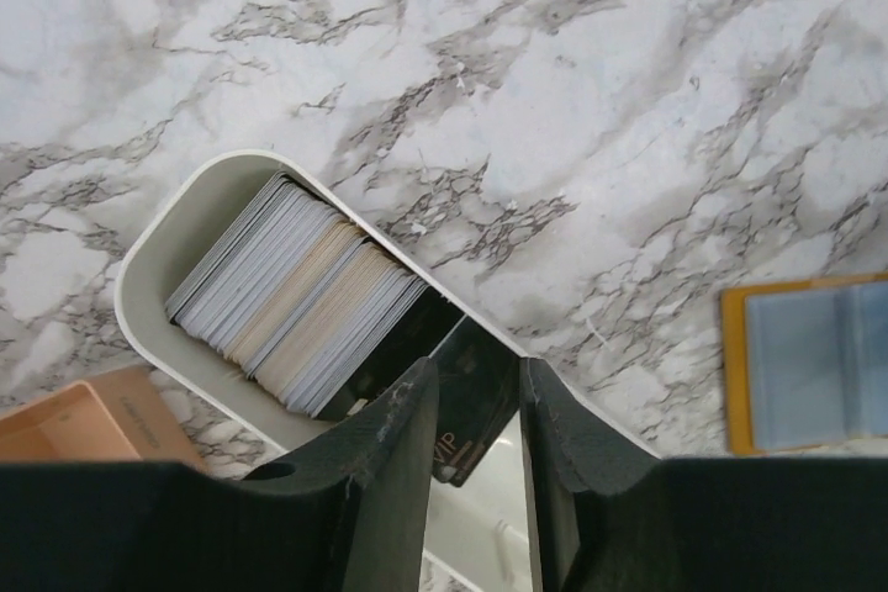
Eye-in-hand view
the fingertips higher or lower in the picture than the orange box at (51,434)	higher
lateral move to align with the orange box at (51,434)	24.3 cm left
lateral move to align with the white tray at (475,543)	1.0 cm left
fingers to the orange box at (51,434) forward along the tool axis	5.1 cm
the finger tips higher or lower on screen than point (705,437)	higher
